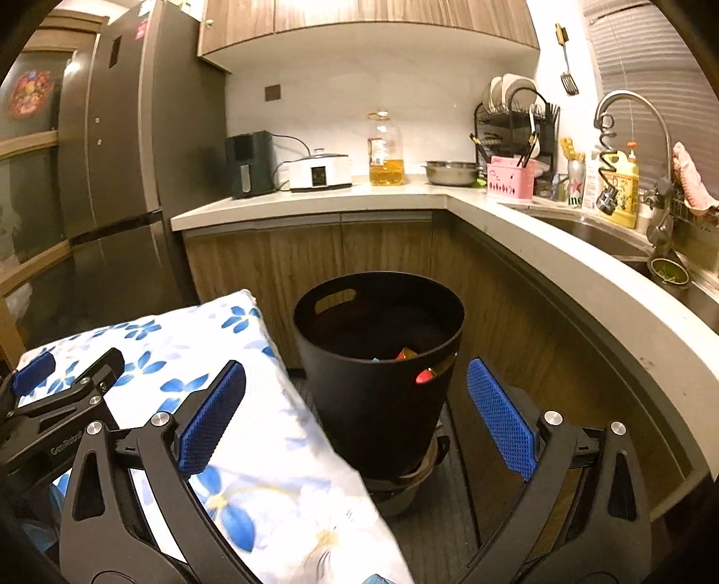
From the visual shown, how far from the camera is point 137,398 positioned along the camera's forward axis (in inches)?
10.36

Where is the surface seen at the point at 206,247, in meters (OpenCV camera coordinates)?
(-0.558, -0.142, 0.903)

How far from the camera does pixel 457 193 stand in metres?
0.809

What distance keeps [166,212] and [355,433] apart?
97.2cm

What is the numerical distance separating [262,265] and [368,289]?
58.9cm

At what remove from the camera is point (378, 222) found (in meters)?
0.859

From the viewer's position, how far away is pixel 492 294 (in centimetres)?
56.4

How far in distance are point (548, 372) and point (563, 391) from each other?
0.049 metres

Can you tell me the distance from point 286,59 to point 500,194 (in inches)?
49.00

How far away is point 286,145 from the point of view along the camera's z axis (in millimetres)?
1236

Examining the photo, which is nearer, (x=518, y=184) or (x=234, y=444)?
(x=234, y=444)

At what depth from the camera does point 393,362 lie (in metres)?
0.251

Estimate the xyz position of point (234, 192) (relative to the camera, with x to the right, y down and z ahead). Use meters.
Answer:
(-0.541, -0.416, 1.086)

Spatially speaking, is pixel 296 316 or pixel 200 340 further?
pixel 200 340

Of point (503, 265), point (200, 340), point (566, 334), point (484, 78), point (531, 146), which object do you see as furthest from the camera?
point (484, 78)

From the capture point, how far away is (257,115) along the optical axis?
116.8 centimetres

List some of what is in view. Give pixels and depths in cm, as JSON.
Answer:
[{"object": "red can", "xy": [423, 375], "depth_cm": 27.7}, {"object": "bin", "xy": [378, 373], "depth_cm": 25.7}]

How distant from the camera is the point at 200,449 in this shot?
2.69 inches
